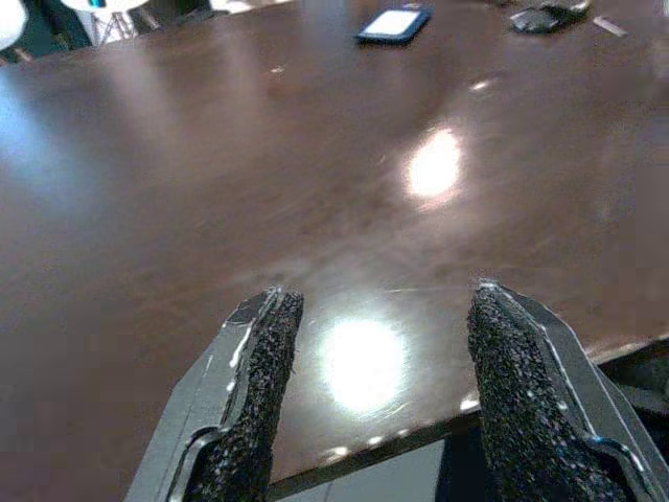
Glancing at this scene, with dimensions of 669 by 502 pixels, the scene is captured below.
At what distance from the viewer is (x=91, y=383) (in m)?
0.218

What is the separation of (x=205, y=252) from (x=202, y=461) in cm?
22.8

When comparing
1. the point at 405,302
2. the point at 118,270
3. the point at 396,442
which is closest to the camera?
the point at 396,442

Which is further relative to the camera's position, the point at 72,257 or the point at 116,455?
the point at 72,257

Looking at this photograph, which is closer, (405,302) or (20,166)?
(405,302)

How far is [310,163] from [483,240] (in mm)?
151

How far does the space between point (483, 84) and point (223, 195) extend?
0.256m

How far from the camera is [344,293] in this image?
23.6 centimetres

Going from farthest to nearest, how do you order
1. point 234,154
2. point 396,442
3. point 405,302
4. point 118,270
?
point 234,154 → point 118,270 → point 405,302 → point 396,442

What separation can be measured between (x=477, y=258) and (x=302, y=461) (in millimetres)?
141

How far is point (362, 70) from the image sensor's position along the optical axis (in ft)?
1.469

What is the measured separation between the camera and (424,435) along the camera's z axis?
0.184m

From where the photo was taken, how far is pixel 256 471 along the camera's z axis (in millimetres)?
72

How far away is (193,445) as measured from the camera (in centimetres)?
6.4

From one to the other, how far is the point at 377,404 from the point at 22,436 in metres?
0.173

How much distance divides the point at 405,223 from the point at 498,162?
0.090 m

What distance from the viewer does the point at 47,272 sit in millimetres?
287

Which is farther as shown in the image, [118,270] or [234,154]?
[234,154]

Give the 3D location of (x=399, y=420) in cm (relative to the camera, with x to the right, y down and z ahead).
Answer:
(2.5, 7.3, 18.2)

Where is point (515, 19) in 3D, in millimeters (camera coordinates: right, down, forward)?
(194, -262, 470)

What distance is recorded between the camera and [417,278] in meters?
0.235

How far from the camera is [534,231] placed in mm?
249

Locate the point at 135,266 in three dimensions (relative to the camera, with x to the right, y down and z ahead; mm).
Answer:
(-138, 9, 278)
